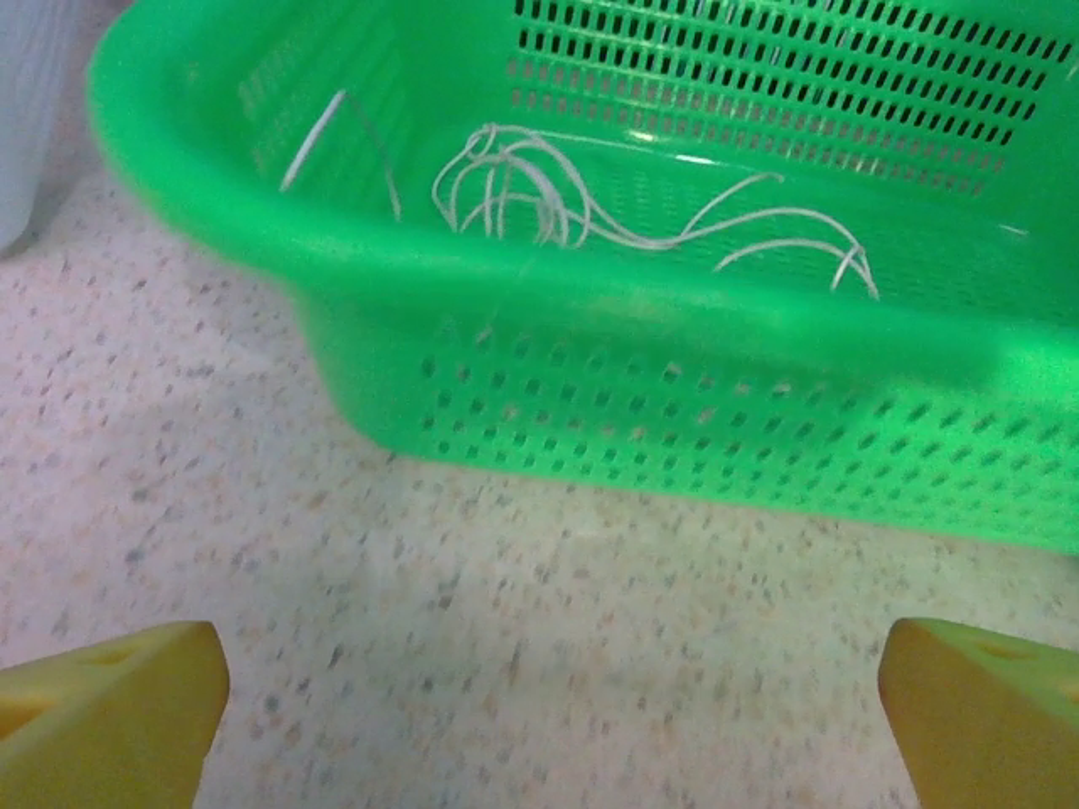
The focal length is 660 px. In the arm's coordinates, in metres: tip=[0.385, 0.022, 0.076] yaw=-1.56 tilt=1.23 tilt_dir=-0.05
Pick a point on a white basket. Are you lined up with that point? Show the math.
White basket: pixel (36, 26)
Going straight down, the gripper lands at: (503, 777)
Offset right in the image ~ -0.220 m
Offset up in the image ~ 0.283 m
Image right, in the arm's axes = (cos(yaw), sin(yaw)) = (cos(-1.56), sin(-1.56)) = (0.011, -1.000)
Image up, in the arm's axes = (-sin(yaw), cos(yaw)) = (1.000, 0.011)
Move = offset right * image right + offset up * image up = -0.220 * (0.011, -1.000) + 0.283 * (1.000, 0.011) = (0.281, 0.223) m
New position = tip + move = (0.385, 0.022) + (0.281, 0.223) = (0.666, 0.245) m
Distance to move = sqrt(0.281**2 + 0.223**2) = 0.359 m
Lined up (within 0.02 m)? 0.359 >= 0.02, so no
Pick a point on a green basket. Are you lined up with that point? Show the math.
Green basket: pixel (916, 118)
Going straight down, the gripper lands at: (503, 777)
Offset right in the image ~ 0.177 m
Offset up in the image ~ 0.270 m
Image right, in the arm's axes = (cos(yaw), sin(yaw)) = (cos(-1.56), sin(-1.56)) = (0.011, -1.000)
Image up, in the arm's axes = (-sin(yaw), cos(yaw)) = (1.000, 0.011)
Move = offset right * image right + offset up * image up = 0.177 * (0.011, -1.000) + 0.270 * (1.000, 0.011) = (0.272, -0.174) m
New position = tip + move = (0.385, 0.022) + (0.272, -0.174) = (0.657, -0.152) m
Distance to move = sqrt(0.272**2 + (-0.174)**2) = 0.323 m
Lined up (within 0.02 m)? 0.323 >= 0.02, so no
